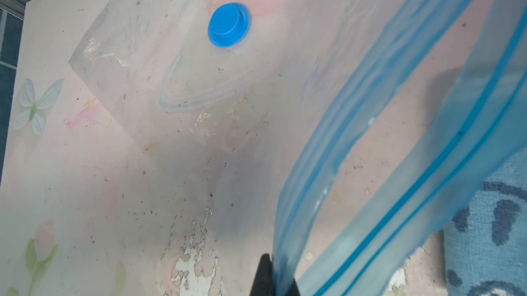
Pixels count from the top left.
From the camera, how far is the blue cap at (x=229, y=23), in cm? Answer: 22.9 centimeters.
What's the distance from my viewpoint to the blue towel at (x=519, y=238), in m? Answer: 0.122 meters.
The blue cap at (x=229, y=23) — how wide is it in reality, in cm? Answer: 4.2 centimeters.
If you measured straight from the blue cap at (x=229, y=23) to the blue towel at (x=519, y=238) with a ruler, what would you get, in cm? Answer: 26.9 centimeters.
